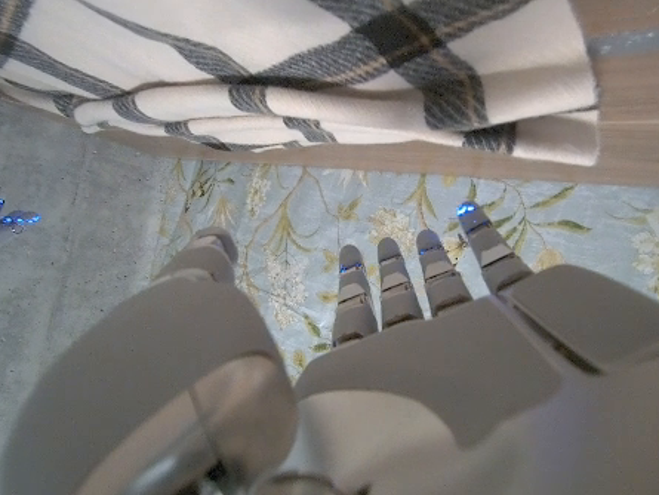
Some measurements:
Is the separation between the point at (476, 77) and the camera under 9 cm?
Answer:
No
Determine whether the point at (293, 145) or the point at (168, 108) is closer to the camera.
Answer:
Should be the point at (168, 108).
what depth is the point at (658, 0) at
Answer:
14.0 cm or so.
Estimate the true distance between the point at (18, 11) and the point at (496, 191).
Answer:
Close to 50.0 cm.
How far do you reckon the point at (658, 0) is from the point at (293, 145)?
Answer:
roughly 43.2 cm
How far off is the point at (168, 108) from the point at (333, 288)?
Answer:
That's roughly 34.7 cm.
For this image, determine the depth of the point at (496, 191).
Answer:
44.3 cm.
